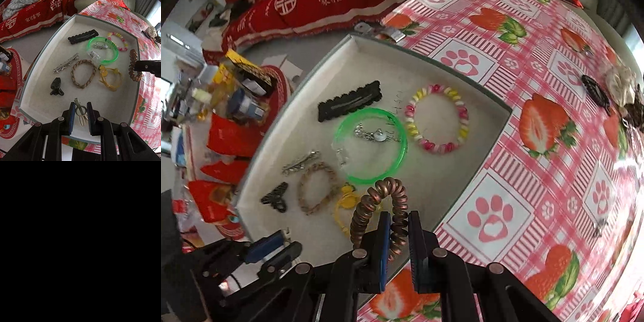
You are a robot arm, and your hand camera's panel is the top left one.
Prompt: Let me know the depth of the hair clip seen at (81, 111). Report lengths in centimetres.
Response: 12.0

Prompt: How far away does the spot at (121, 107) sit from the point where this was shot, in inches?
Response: 5.6

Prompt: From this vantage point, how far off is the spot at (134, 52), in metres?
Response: 0.105

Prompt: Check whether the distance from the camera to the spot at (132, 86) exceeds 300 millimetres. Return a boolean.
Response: false

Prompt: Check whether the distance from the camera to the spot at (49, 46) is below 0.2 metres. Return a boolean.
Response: true

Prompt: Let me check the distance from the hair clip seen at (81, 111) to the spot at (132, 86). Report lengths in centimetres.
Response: 12.7

